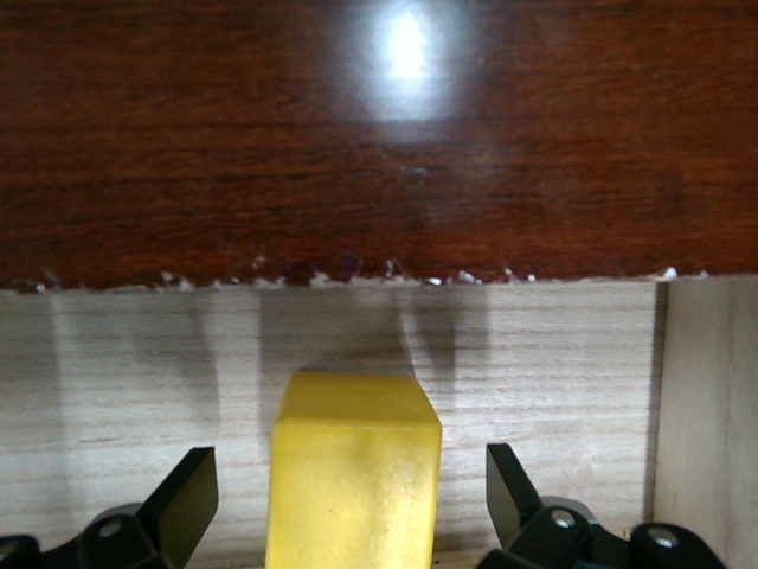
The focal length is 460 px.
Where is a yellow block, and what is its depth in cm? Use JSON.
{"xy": [357, 438], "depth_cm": 13.0}
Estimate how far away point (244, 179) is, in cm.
8.2
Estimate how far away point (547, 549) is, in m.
0.093
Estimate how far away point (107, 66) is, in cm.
8.0
